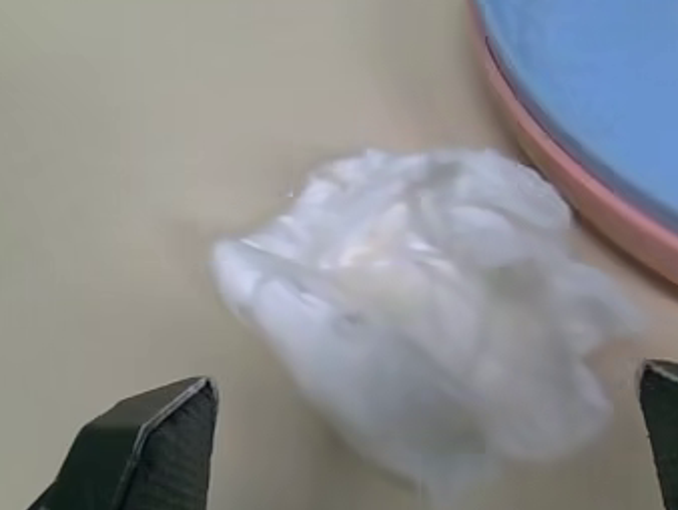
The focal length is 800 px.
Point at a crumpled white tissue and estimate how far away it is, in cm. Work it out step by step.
Position in the image: (418, 308)
Edge pixels: (316, 406), (570, 219)
Apparent size = √((570 - 316)² + (406 - 219)²) = 315 px
Real size ≈ 6.3 cm
Distance from the camera = focal length · real size / apparent size = 800 · 6.3 / 315 = 16.0 cm
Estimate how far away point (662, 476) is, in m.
0.10
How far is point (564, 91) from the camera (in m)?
0.19
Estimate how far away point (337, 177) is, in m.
0.17
